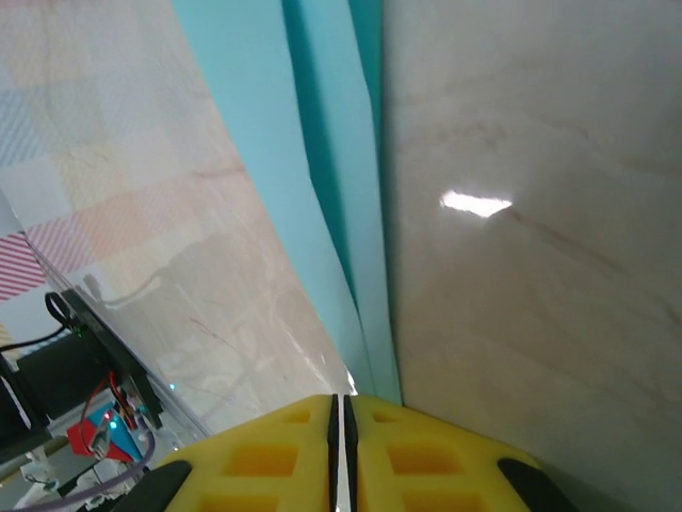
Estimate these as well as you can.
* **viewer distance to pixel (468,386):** 67 millimetres
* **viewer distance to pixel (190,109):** 92 millimetres
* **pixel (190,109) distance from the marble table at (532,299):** 79 millimetres
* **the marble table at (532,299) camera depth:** 52 millimetres
